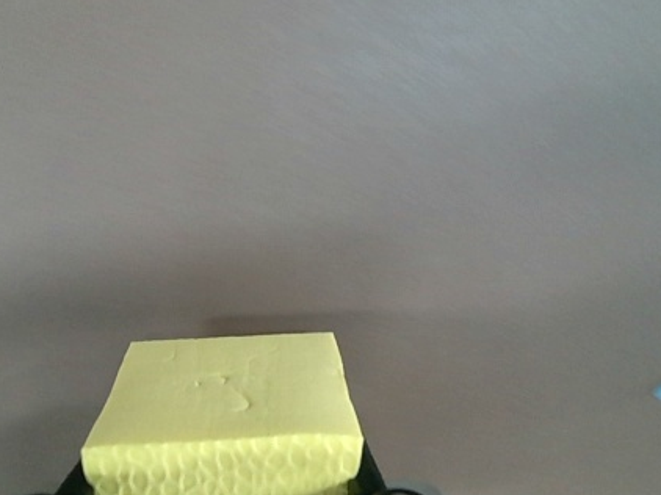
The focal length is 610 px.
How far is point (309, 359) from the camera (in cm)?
16.2
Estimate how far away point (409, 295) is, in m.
0.206
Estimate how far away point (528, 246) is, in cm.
20.4
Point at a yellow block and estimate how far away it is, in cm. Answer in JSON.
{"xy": [224, 444], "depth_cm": 12.5}
